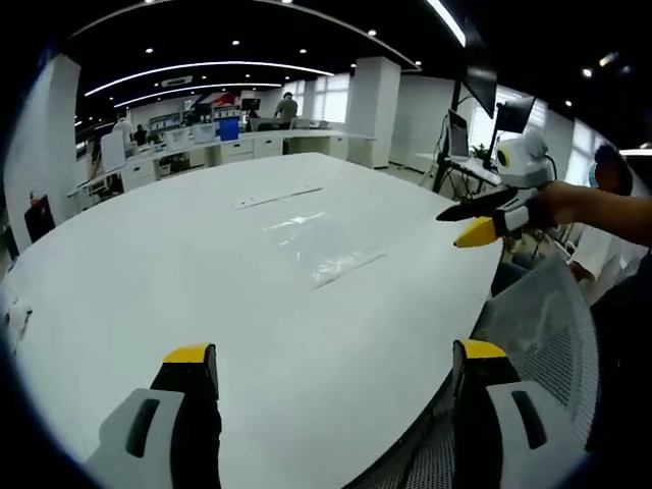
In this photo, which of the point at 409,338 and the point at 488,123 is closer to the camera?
the point at 409,338

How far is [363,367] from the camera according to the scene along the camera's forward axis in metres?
0.224

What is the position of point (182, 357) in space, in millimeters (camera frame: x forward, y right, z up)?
(71, -68, -50)

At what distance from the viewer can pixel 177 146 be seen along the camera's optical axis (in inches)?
62.02

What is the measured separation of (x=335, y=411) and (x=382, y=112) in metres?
4.557

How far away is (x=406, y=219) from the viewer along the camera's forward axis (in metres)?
0.576

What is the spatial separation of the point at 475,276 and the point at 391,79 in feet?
15.231

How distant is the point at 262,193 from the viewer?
644mm

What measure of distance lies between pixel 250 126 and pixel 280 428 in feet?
13.816

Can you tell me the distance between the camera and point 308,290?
0.324 metres

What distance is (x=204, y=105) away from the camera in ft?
13.317

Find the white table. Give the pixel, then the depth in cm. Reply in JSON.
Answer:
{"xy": [183, 265], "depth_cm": 33.3}

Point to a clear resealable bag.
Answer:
[318,246]

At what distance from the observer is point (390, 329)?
273 mm

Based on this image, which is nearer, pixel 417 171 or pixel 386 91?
pixel 386 91

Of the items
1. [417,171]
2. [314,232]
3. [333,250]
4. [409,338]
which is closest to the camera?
[409,338]

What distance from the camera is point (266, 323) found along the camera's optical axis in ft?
0.867

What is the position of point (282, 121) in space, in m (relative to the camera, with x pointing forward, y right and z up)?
(3.575, -0.946, 2.382)

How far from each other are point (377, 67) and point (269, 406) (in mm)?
4775
